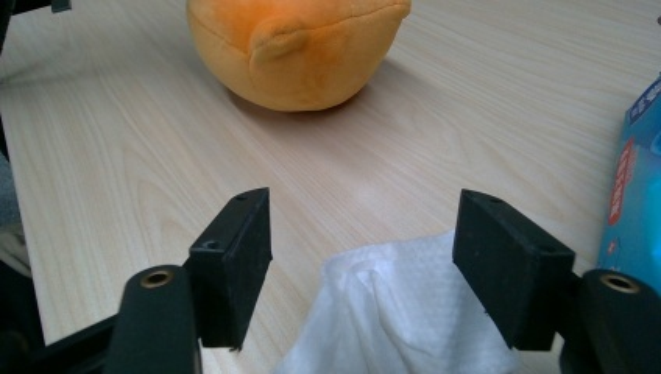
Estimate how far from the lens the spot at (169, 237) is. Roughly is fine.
Roughly 19 cm.
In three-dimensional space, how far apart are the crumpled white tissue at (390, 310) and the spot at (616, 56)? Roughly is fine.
The distance is about 29 cm.
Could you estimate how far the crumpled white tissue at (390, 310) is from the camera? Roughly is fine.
About 13 cm.
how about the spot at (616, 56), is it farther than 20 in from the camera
no
